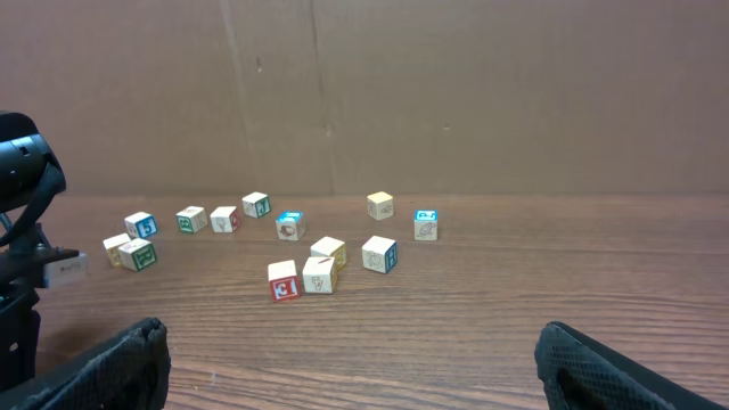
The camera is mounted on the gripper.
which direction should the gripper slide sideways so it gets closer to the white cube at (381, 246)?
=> right
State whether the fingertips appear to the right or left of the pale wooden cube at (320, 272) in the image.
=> right
